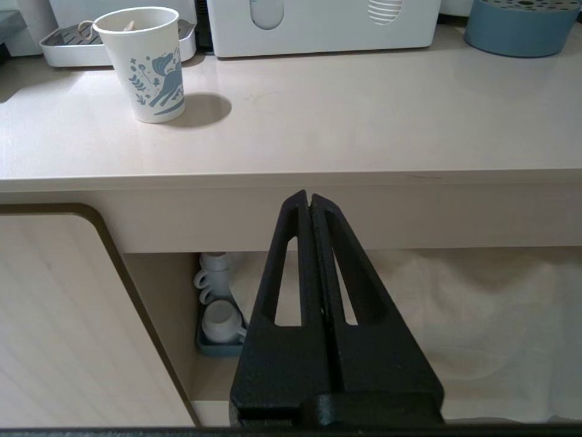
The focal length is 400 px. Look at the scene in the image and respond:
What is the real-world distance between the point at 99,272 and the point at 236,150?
202mm

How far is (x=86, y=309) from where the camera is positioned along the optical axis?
45.6 centimetres

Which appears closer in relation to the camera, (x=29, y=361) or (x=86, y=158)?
(x=86, y=158)

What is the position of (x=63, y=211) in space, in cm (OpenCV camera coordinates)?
(-21.0, -0.7, 35.4)

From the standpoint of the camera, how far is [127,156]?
0.353 metres

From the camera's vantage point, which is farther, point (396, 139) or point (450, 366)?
point (450, 366)

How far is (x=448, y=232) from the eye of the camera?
0.388 metres

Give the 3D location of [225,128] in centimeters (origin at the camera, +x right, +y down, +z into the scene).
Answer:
(-6.4, -8.9, 38.5)

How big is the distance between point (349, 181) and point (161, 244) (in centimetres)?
20.3

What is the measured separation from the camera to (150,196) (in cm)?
35.2

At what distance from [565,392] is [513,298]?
0.211m

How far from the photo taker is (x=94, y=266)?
40.3 centimetres

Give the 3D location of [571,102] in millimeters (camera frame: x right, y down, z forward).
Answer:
(290, -120, 417)

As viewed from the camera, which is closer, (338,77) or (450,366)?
(338,77)

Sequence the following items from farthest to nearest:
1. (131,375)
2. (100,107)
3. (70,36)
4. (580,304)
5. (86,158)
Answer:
(580,304), (131,375), (70,36), (100,107), (86,158)

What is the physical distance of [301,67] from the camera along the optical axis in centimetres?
48.6

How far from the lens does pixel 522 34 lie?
0.484 meters

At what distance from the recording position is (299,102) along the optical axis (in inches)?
16.56

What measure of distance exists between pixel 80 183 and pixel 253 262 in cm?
36.5

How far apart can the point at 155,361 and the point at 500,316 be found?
53.9 centimetres

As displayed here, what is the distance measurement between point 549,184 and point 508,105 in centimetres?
10.8

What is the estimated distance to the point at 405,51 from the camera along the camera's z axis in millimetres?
521

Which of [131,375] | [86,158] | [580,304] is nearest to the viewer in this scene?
[86,158]
